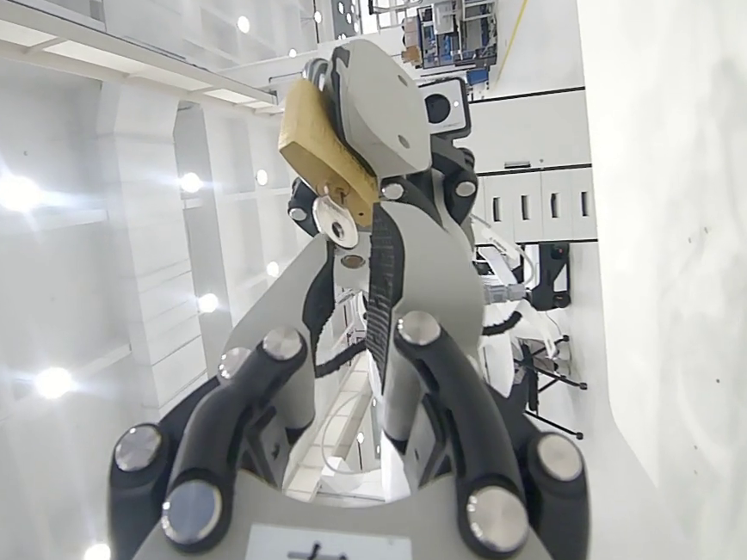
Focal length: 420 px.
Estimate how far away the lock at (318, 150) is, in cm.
13.4
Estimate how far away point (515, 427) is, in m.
0.07
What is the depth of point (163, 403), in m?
3.60
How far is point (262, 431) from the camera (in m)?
0.08
